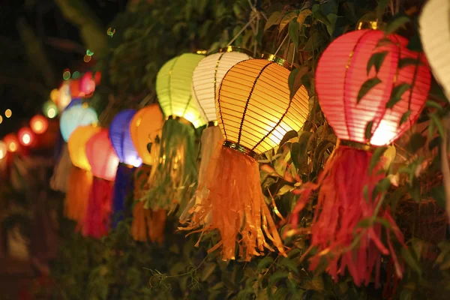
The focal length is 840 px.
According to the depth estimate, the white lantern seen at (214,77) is 1.80 m from the camera.
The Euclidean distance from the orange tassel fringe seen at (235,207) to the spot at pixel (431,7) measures 0.58 m.
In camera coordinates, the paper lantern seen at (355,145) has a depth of 1.46 m.
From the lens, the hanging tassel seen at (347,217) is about 1.44 m away.
